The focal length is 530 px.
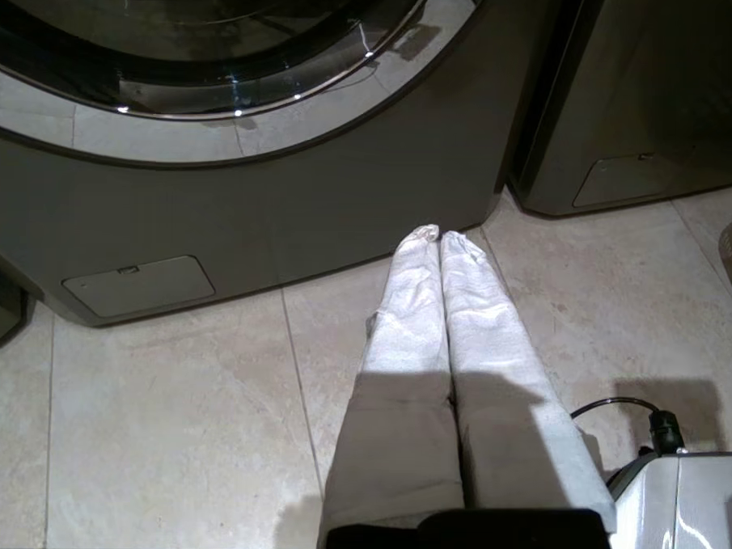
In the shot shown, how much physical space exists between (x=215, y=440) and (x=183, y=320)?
18.4 centimetres

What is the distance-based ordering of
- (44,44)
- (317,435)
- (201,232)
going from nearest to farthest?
(44,44)
(201,232)
(317,435)

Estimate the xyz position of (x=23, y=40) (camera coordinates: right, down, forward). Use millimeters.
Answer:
(-250, -172, 402)

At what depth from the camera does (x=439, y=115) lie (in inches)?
23.22

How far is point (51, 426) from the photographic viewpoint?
718 mm

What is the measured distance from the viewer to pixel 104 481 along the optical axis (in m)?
0.68

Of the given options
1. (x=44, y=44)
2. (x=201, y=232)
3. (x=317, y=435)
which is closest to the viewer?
(x=44, y=44)

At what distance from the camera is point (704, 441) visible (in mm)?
682

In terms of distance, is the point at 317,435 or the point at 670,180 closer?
the point at 317,435

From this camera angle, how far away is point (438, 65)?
0.52m

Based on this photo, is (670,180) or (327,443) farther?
(670,180)

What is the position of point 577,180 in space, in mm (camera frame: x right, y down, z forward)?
(312, -139, 766)

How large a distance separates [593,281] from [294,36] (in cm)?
57.4

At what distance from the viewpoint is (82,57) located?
0.43 meters

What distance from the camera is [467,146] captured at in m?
0.66

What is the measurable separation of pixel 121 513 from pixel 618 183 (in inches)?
32.15

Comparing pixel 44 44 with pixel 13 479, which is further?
pixel 13 479

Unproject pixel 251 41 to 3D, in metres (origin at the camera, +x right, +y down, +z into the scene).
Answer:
(-0.097, -0.200, 0.462)

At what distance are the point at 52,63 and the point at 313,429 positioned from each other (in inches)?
19.59

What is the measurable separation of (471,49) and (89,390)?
0.65 m

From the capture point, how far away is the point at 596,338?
75.8cm

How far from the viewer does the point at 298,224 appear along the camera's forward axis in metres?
0.68

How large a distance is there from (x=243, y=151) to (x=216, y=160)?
29mm
